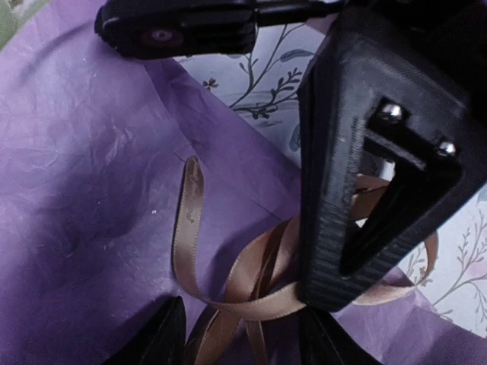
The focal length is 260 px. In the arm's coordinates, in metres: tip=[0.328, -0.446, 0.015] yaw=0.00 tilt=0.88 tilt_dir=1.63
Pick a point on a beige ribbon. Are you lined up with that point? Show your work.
Beige ribbon: at (259, 268)
Spot straight below the gripper: (242, 310)
Offset right in the picture ~ 0.007 m
Offset up in the picture ~ 0.017 m
Picture right, in the arm's axes = (cos(yaw), sin(yaw)) = (cos(0.00), sin(0.00)) = (1.000, 0.000)
Picture up, in the arm's axes = (-sin(yaw), cos(yaw)) = (0.000, 1.000)
Move = offset right * picture right + offset up * picture up = 0.007 * (1.000, 0.000) + 0.017 * (0.000, 1.000) = (0.007, 0.017) m
Target = tip + move = (0.328, -0.446) + (0.007, 0.017) = (0.335, -0.429) m
Distance to move = sqrt(0.007**2 + 0.017**2) = 0.018 m
Lined up (within 0.02 m)? 0.018 < 0.02, so yes
